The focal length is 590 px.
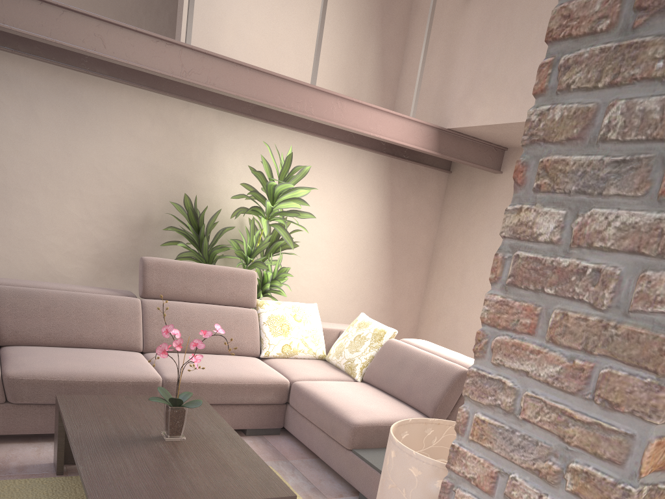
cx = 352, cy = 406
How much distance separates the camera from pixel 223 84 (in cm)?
379

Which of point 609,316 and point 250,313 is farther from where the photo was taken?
point 250,313

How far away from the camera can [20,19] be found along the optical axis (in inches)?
125

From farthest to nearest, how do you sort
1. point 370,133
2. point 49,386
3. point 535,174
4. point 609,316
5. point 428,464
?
1. point 370,133
2. point 49,386
3. point 428,464
4. point 535,174
5. point 609,316

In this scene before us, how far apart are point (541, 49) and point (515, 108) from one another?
14.4 inches

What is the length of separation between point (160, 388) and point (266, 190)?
2267 millimetres

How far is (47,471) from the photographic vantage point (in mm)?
2777

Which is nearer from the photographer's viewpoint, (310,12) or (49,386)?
(49,386)

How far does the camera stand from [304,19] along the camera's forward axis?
468 cm

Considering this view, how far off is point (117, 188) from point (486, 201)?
121 inches

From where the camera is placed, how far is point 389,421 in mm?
3198

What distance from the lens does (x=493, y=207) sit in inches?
205

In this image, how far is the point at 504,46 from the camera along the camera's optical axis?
4.18m

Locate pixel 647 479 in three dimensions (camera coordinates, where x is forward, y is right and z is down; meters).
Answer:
(0.87, 0.44, 0.11)

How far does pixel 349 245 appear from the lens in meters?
5.42

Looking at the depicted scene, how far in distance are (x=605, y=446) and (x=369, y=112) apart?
413 centimetres

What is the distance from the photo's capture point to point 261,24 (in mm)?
4532

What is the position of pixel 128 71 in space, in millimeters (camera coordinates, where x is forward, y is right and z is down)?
(4101, -1557, -2333)

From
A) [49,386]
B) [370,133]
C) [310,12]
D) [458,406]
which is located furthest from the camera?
[310,12]

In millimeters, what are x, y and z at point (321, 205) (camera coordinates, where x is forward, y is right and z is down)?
(5154, -268, -1761)

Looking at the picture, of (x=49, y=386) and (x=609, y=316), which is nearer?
(x=609, y=316)

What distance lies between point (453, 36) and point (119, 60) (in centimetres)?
262

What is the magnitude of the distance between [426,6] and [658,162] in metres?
5.06
